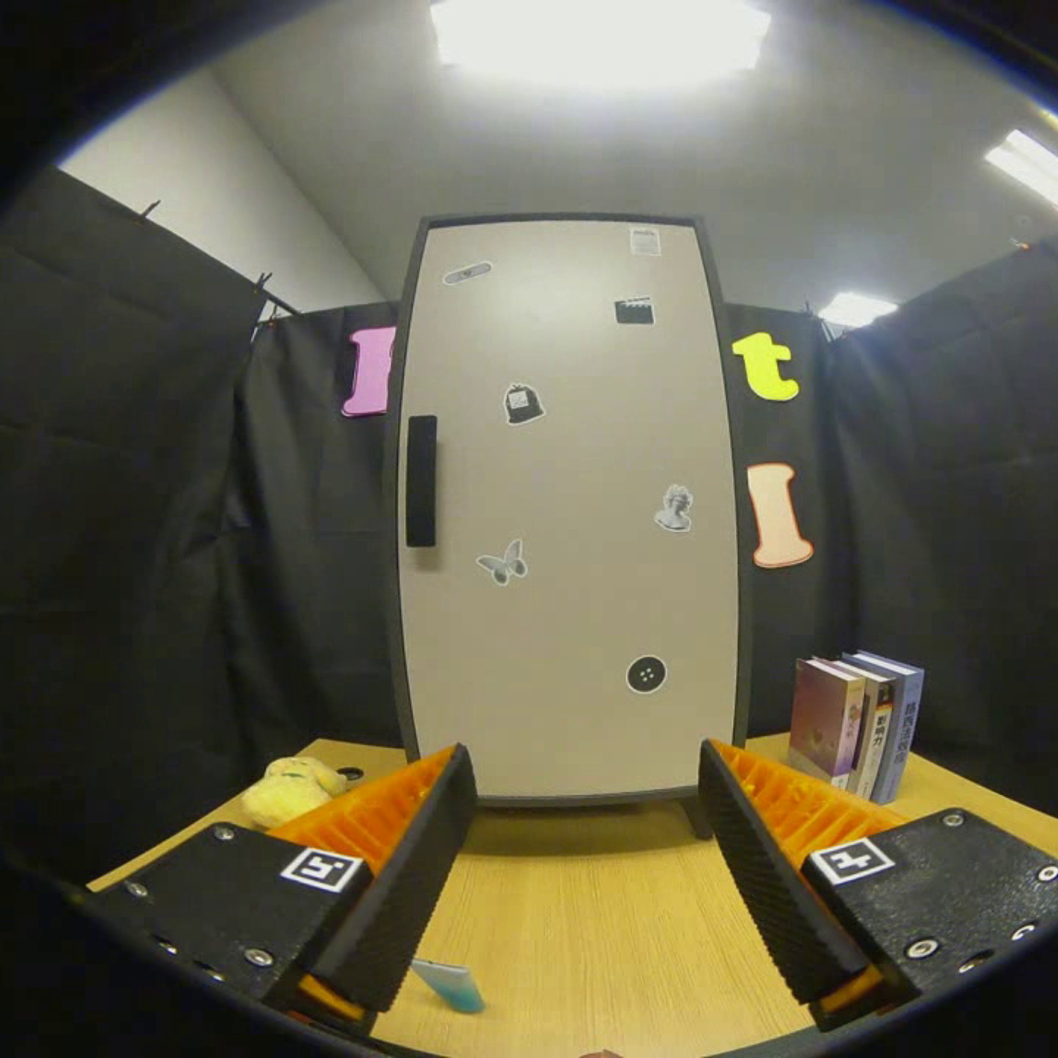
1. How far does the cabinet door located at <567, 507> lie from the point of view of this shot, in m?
around 0.470m
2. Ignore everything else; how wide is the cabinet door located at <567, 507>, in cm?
around 34.2cm
